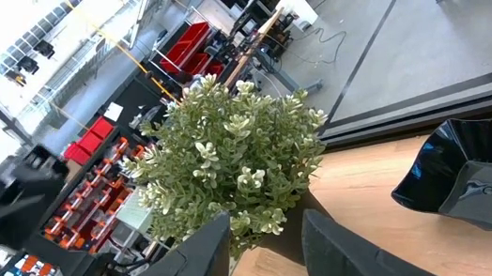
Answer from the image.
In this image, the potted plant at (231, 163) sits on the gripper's left.
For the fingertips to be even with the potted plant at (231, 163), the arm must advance 13.7 cm.
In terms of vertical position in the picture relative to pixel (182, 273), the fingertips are further up.
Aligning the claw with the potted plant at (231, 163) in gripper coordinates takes 1.2 cm left and 2.6 cm down.
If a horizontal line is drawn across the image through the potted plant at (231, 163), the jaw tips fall below it.
